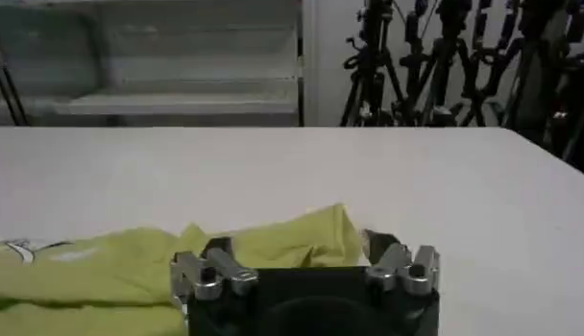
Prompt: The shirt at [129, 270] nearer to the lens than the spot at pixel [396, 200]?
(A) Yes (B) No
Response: (A) Yes

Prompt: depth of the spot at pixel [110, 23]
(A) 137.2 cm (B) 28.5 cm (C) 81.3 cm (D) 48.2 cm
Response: (A) 137.2 cm

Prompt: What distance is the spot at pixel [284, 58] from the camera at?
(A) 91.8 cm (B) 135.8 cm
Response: (B) 135.8 cm

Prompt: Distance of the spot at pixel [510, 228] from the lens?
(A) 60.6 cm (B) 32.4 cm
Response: (B) 32.4 cm

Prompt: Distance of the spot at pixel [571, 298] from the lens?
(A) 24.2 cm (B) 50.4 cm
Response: (A) 24.2 cm

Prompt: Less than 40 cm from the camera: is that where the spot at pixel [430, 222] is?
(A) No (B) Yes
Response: (B) Yes

